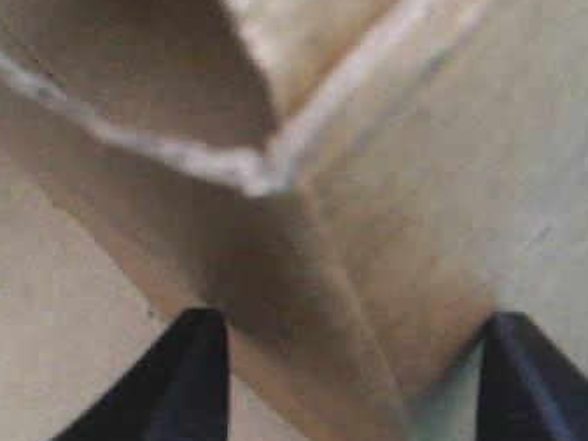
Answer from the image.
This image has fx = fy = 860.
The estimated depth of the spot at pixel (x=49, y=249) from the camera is 11.6 inches.
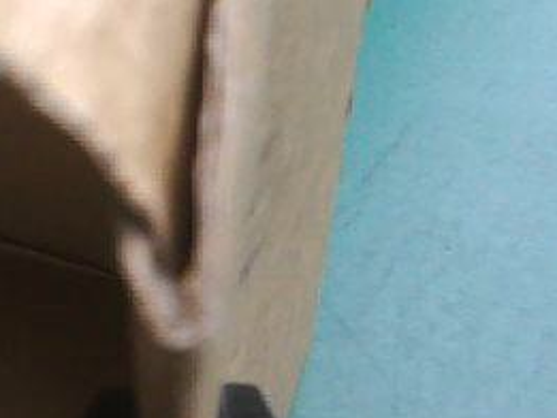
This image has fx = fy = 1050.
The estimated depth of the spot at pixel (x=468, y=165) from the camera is 11.0 inches.
